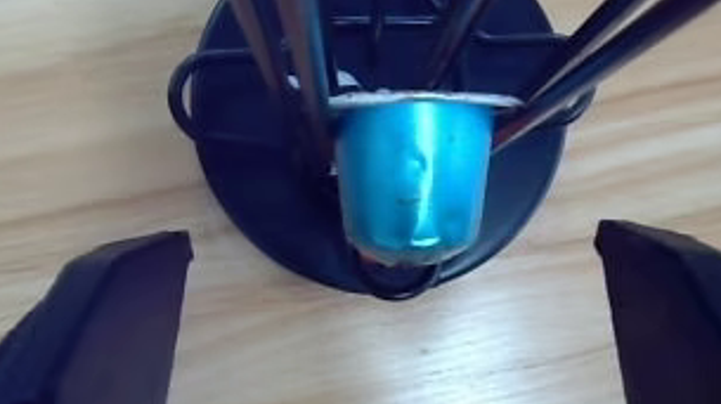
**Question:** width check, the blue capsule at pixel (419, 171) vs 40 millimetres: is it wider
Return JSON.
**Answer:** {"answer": false}

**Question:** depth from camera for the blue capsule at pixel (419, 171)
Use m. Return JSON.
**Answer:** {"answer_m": 0.107}

